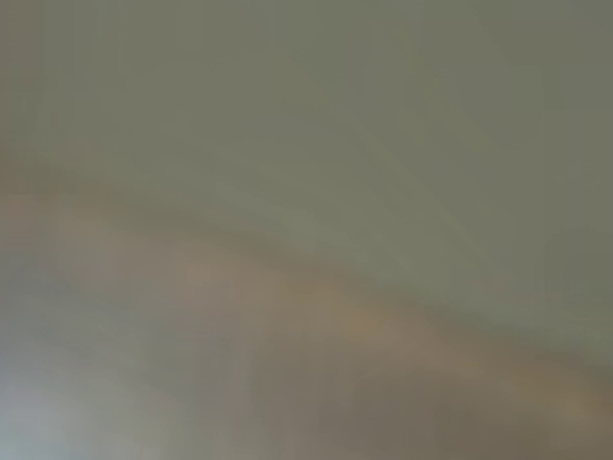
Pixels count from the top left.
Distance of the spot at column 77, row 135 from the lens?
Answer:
The depth is 59.1 centimeters.
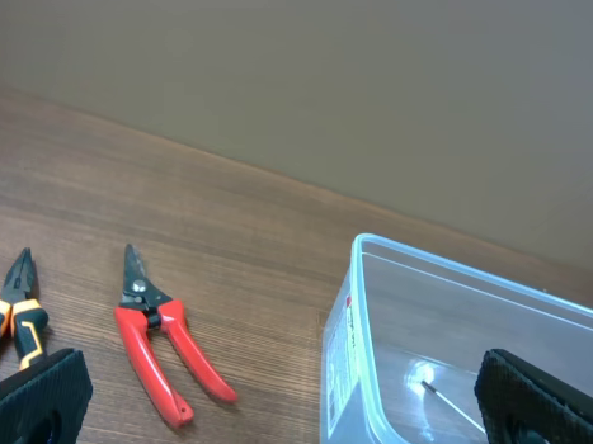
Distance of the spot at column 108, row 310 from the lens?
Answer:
The depth is 30.8 centimeters.
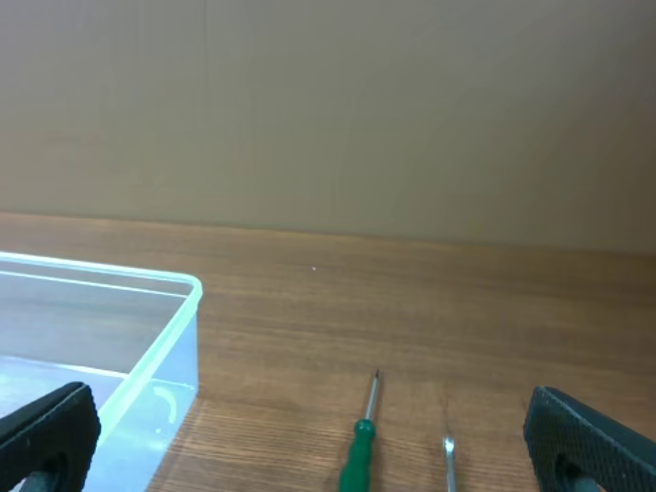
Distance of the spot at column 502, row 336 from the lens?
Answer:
The depth is 43.6 centimeters.
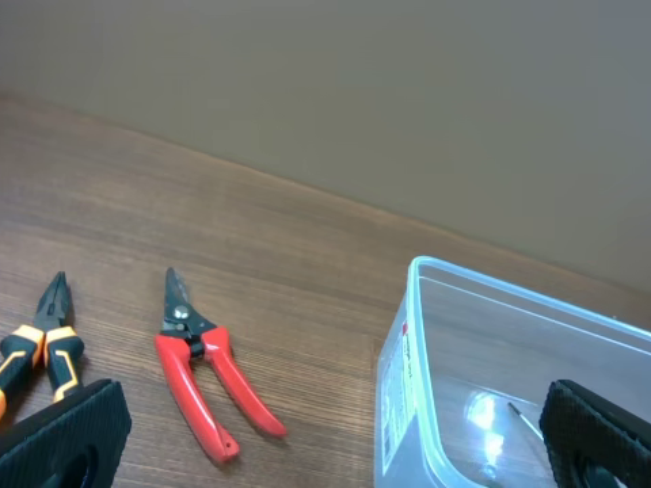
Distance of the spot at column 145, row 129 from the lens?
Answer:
The depth is 61.0 centimeters.
